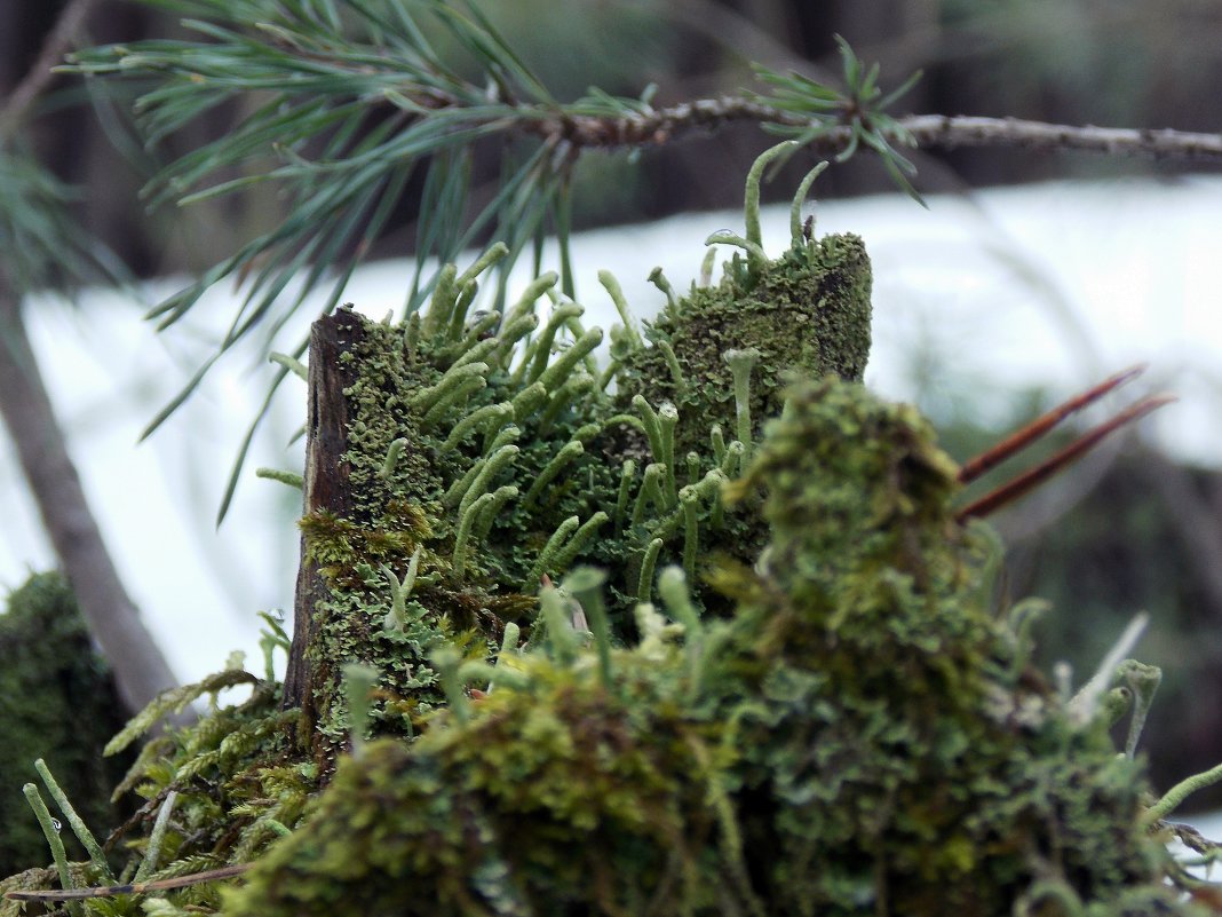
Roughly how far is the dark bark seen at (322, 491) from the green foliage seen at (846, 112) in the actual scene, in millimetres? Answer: about 117mm
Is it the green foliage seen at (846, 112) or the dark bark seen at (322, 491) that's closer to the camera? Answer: the dark bark
